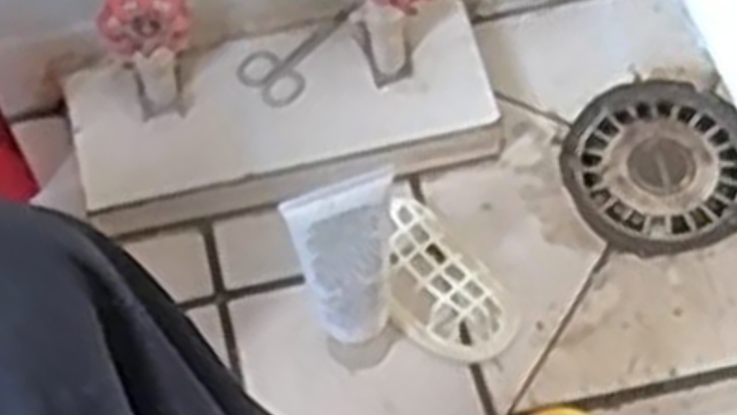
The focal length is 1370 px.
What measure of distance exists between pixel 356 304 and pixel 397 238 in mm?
88

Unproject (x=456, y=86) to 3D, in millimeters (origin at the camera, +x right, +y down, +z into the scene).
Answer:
(57, -77, 883)

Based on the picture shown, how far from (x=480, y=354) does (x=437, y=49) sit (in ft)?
0.671

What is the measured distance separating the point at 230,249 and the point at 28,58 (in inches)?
6.87

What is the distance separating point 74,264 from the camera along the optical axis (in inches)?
14.47

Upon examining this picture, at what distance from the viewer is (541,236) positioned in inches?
34.33

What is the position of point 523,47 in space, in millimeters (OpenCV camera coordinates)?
(106, -109, 939)

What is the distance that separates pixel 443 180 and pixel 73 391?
1.825ft

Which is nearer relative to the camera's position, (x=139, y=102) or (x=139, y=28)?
(x=139, y=28)

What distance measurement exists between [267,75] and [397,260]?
6.12 inches

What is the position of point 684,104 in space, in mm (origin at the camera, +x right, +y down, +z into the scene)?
(213, -69, 918)

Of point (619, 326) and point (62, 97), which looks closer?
point (619, 326)

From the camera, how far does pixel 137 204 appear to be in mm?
859

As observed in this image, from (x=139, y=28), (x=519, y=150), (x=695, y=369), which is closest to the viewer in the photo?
(x=139, y=28)

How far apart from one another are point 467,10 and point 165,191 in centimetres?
24.0

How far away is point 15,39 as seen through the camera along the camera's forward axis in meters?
0.867

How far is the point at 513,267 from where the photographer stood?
33.79 inches

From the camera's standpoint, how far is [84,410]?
35.5cm

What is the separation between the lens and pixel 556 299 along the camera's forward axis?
847 millimetres

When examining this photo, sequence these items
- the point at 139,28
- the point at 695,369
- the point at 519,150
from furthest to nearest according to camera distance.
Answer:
1. the point at 519,150
2. the point at 695,369
3. the point at 139,28

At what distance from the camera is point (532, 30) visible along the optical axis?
0.947 metres

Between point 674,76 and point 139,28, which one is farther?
point 674,76

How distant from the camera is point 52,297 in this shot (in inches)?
13.96
